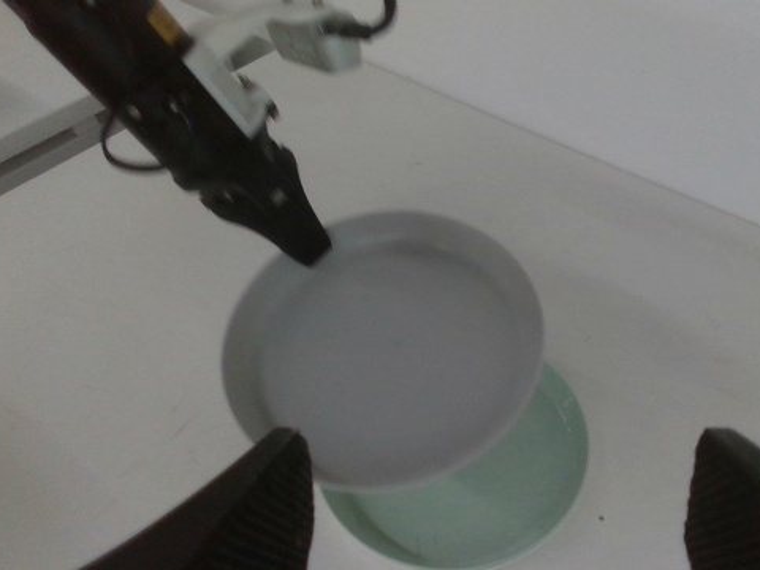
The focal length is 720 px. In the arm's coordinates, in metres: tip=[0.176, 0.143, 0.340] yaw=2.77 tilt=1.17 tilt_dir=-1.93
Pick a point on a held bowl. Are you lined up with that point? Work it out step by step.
Held bowl: pixel (388, 349)
Where the gripper would land if lowered vertically: below the image
Offset right in the image ≈ -0.060 m
Offset up in the image ≈ 0.227 m
Image right, in the arm's axes = (cos(yaw), sin(yaw)) = (cos(2.77), sin(2.77)) = (-0.932, 0.363)
Image up, in the arm's axes = (-sin(yaw), cos(yaw)) = (-0.363, -0.932)
Move = offset right × image right + offset up × image up = -0.060 × (-0.932, 0.363) + 0.227 × (-0.363, -0.932) = (-0.026, -0.233) m
Target = tip + move = (0.176, 0.143) + (-0.026, -0.233) = (0.150, -0.090) m
Distance to move = √((-0.026)² + (-0.233)²) = 0.234 m
Lined up (within 0.02 m)? 0.234 ≥ 0.02, so no
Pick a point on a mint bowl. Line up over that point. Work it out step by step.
Mint bowl: pixel (505, 507)
Where the gripper would land if lowered vertically: below the image
Offset right in the image ≈ 0.011 m
Offset up in the image ≈ 0.183 m
Image right, in the arm's axes = (cos(yaw), sin(yaw)) = (cos(2.77), sin(2.77)) = (-0.932, 0.363)
Image up, in the arm's axes = (-sin(yaw), cos(yaw)) = (-0.363, -0.932)
Move = offset right × image right + offset up × image up = 0.011 × (-0.932, 0.363) + 0.183 × (-0.363, -0.932) = (-0.077, -0.167) m
Target = tip + move = (0.176, 0.143) + (-0.077, -0.167) = (0.099, -0.024) m
Distance to move = √((-0.077)² + (-0.167)²) = 0.184 m
Lined up already (within 0.02 m)? 0.184 ≥ 0.02, so no
